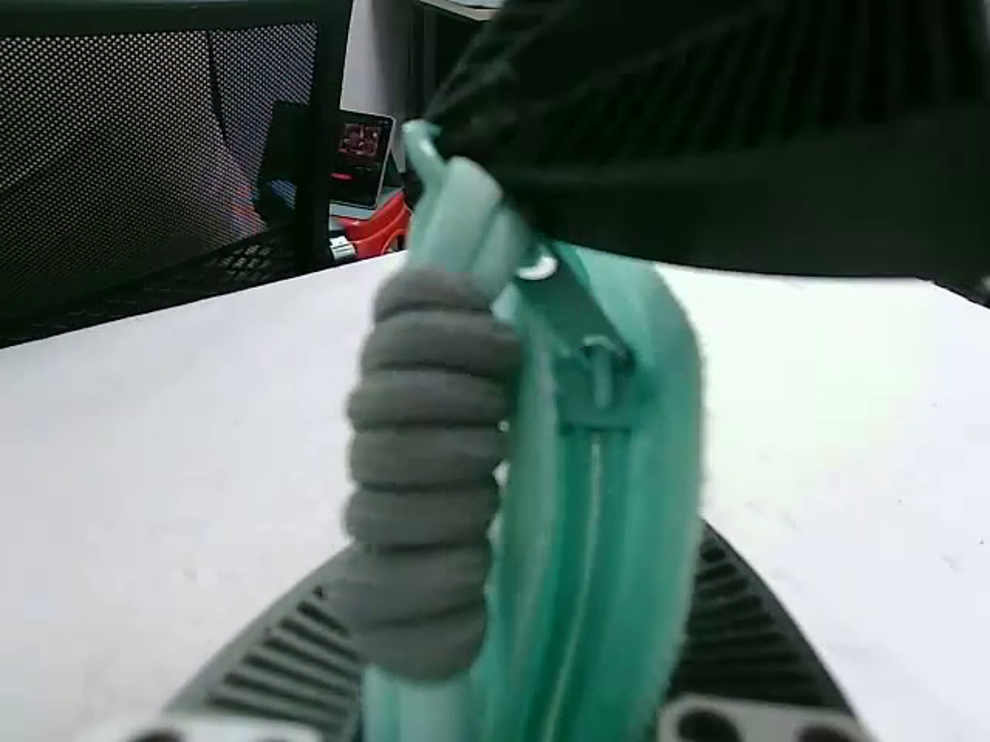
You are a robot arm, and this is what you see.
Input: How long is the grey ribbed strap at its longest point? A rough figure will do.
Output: approximately 41mm
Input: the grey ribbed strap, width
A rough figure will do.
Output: approximately 15mm
